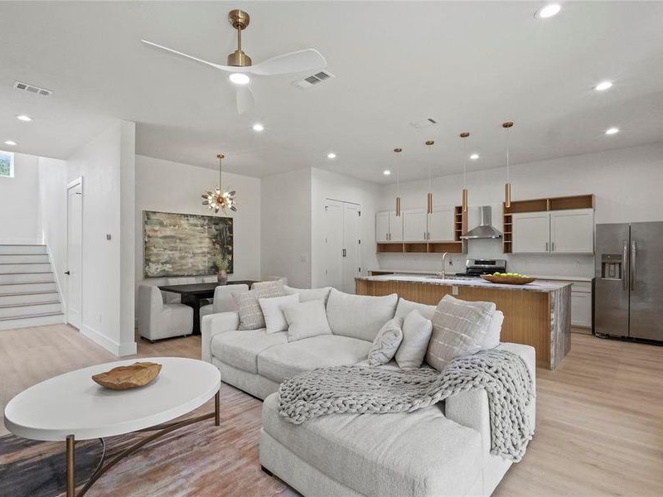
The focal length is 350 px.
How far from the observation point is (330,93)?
3.44 m

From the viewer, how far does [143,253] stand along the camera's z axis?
5785 millimetres

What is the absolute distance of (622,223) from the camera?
5196 mm

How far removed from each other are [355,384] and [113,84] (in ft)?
11.3

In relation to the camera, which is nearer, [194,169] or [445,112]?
[445,112]

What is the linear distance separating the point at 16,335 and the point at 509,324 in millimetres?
7005

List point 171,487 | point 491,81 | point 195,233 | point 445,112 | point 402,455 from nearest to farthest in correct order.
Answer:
point 402,455, point 171,487, point 491,81, point 445,112, point 195,233

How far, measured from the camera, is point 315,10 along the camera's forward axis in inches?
88.4

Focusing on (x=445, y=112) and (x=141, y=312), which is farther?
(x=141, y=312)

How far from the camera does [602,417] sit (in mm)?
2693

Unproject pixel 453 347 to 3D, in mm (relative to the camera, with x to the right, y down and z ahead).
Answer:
(773, 628, 2204)

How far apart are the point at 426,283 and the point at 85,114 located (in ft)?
15.4

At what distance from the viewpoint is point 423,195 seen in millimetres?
7681

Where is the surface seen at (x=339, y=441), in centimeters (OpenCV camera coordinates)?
(4, 90, 162)

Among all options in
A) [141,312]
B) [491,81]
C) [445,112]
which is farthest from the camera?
[141,312]

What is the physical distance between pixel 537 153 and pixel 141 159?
655 centimetres

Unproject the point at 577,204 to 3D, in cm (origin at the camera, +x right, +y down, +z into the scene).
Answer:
(414, -75, 587)

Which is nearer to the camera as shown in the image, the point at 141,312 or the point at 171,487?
the point at 171,487

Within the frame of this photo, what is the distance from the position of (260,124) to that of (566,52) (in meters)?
3.17

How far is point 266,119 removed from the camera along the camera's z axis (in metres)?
4.18

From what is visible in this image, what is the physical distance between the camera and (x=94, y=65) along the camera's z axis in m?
2.94

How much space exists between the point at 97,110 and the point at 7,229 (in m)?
6.86

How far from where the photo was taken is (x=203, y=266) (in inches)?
257
